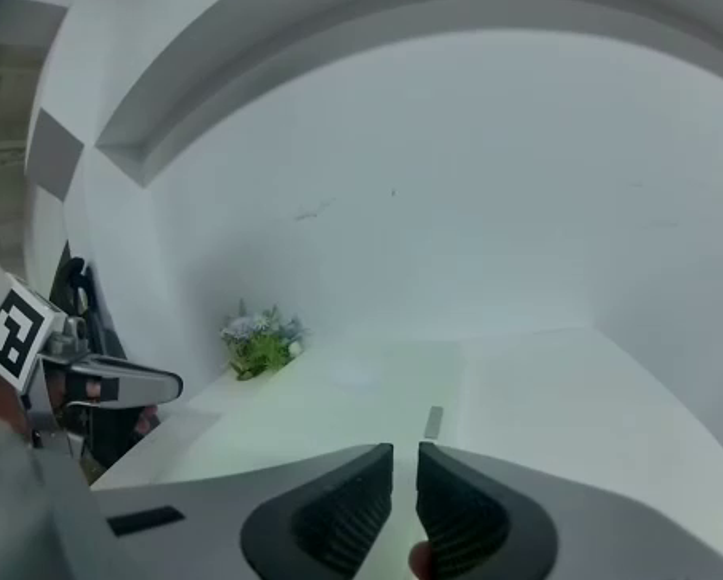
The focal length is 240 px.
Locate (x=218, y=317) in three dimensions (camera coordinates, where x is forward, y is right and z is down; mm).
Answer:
(633, -392, 66)

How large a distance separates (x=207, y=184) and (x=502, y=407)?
74.2 cm

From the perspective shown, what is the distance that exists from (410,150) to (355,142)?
0.098m

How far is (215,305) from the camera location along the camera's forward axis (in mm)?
625

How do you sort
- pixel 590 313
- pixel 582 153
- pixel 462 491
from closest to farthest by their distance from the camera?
pixel 462 491 < pixel 582 153 < pixel 590 313

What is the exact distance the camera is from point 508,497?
0.046 meters

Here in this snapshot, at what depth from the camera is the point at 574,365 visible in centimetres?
24.5

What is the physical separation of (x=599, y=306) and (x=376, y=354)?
43.9 cm

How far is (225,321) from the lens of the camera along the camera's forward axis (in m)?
0.626

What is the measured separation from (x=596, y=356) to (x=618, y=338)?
169 millimetres

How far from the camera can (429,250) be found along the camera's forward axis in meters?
0.409

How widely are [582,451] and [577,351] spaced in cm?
20.0

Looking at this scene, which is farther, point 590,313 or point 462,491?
point 590,313

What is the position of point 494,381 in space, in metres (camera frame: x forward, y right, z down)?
(0.279, 0.180, 0.124)

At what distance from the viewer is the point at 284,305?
0.537 meters

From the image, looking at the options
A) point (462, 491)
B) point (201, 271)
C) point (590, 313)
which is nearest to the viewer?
point (462, 491)

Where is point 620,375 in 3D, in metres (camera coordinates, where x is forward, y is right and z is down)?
(0.188, 0.332, 0.100)

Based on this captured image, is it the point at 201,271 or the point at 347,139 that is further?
the point at 201,271

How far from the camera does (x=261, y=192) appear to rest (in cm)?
49.8

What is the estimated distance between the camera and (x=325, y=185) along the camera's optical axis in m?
0.448

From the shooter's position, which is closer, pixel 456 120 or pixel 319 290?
pixel 456 120

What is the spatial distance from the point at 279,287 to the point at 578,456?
1.874 feet

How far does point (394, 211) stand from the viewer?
1.363ft
